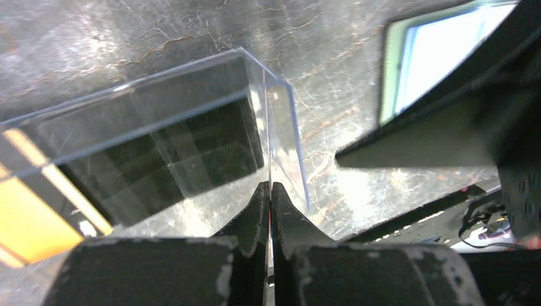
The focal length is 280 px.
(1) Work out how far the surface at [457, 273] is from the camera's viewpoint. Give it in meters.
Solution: Maybe 0.031 m.
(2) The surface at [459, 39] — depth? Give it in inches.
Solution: Somewhere near 8.4 in.
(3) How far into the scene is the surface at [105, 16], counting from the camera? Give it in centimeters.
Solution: Looks like 13.4 cm.
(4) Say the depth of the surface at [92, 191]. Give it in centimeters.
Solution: Maybe 16.8 cm.
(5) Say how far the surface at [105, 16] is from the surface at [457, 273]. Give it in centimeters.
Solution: Looks like 16.8 cm.
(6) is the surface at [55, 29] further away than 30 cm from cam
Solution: No.
